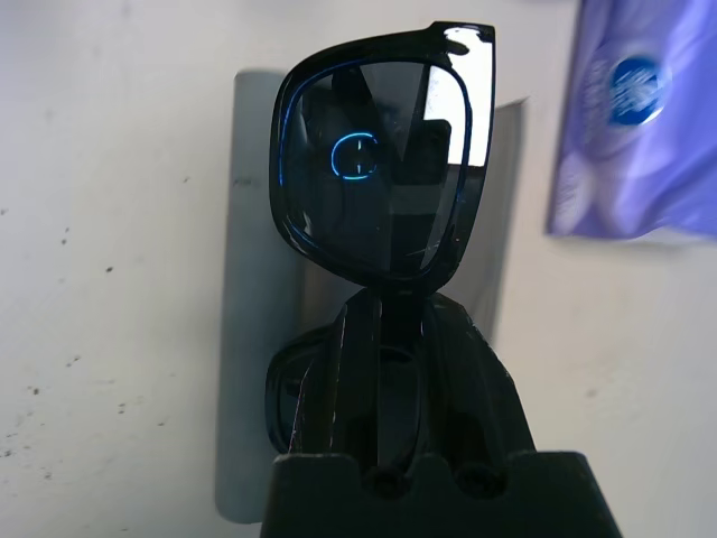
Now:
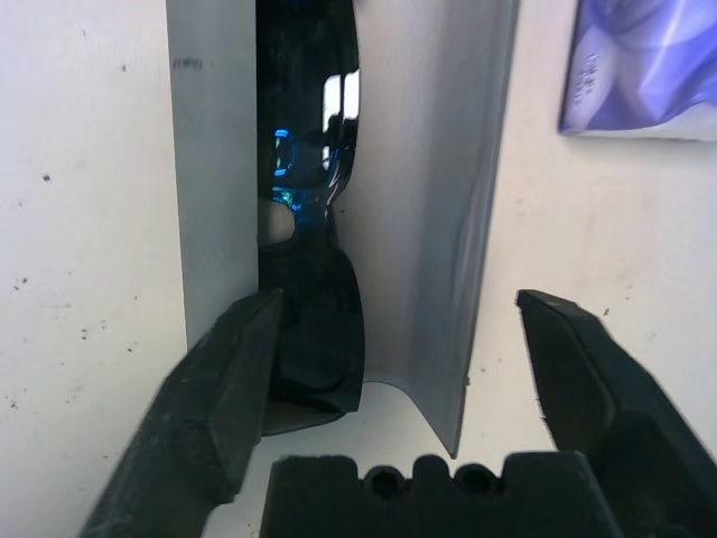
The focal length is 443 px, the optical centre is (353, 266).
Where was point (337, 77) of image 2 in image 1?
moved
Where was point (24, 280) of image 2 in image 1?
[76, 358]
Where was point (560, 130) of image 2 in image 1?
[547, 233]
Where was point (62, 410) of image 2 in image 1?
[90, 482]
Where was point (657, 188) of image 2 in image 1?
[633, 283]
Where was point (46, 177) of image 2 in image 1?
[109, 269]
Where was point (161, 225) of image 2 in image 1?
[202, 312]
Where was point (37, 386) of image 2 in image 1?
[72, 457]
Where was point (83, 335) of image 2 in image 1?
[121, 410]
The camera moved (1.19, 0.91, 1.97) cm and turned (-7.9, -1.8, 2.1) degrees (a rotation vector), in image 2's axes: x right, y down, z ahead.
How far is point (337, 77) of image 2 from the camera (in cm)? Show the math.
In image 1: it moved, so can't triangulate
Estimated depth ≈ 12.2 cm
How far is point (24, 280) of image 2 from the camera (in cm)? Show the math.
In image 1: (76, 358)
Lens distortion: small
Corrected for the turn = (76, 358) rotated by (7.9, 1.8, -2.1) degrees = (103, 304)
Shift in x = 103 - 24 = 79 px
Pixels from centre = 103 - 353 = -250 px
Depth = (focal length × move right - pixels from centre × move ahead) / shift = (443 × 1.19 - (-250) × 1.97) / 79 = (527.17 - (-492.5)) / 79 = 1019.67 / 79 = 12.9 cm
